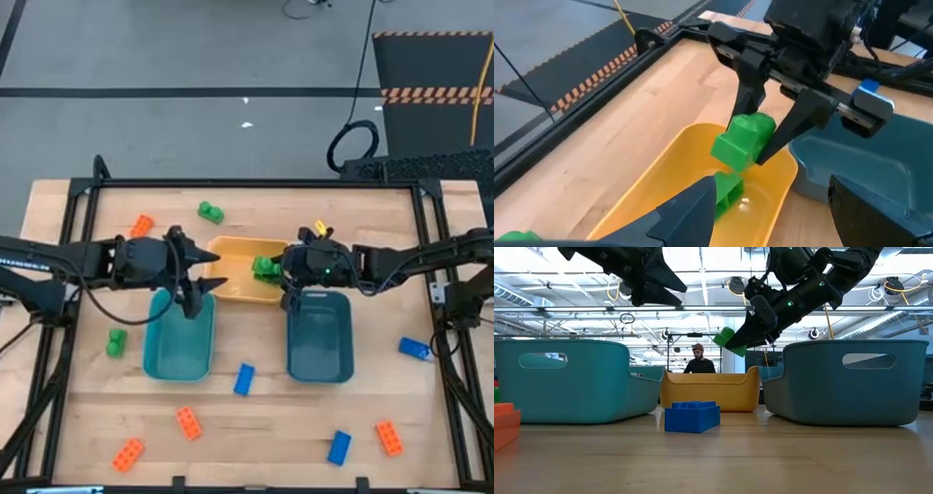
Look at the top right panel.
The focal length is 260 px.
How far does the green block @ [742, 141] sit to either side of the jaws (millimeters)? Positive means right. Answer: -15
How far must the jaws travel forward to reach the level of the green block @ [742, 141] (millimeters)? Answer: 109
